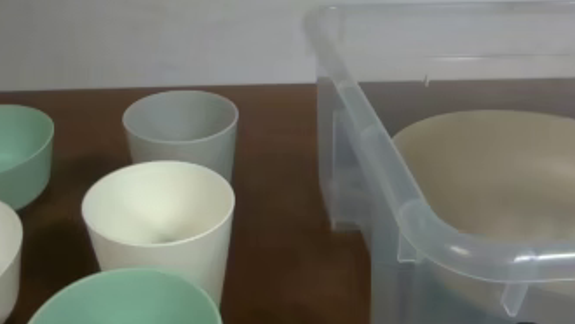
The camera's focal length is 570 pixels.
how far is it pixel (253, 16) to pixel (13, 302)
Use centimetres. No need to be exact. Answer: 38
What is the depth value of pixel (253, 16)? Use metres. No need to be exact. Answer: 0.59
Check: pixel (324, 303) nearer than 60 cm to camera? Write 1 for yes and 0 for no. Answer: 1
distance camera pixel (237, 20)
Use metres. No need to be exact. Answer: 0.59
